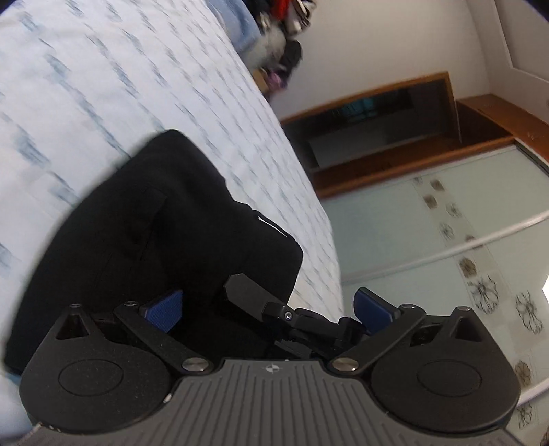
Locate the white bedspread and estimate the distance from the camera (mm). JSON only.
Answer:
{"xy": [144, 79], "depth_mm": 238}

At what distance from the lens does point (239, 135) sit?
0.443 meters

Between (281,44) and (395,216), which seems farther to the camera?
(281,44)

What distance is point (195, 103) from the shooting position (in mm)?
333

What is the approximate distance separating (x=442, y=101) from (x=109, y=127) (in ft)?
10.557

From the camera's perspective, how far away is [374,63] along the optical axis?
1.955 meters

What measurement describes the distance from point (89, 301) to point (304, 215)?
0.602m

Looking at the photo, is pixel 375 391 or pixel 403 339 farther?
pixel 403 339

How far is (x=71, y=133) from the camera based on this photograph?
14.9 centimetres

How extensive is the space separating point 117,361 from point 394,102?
4.341 m

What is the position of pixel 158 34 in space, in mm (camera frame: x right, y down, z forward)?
(-168, -294, 271)

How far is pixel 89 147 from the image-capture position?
165mm

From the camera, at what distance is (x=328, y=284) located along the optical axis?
714mm

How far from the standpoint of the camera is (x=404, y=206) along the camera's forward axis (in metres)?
1.378

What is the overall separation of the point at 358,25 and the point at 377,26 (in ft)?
0.628

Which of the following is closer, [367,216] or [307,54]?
[367,216]

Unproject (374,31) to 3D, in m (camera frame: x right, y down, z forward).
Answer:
(0.978, -1.872, 1.714)

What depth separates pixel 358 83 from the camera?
2.137 meters
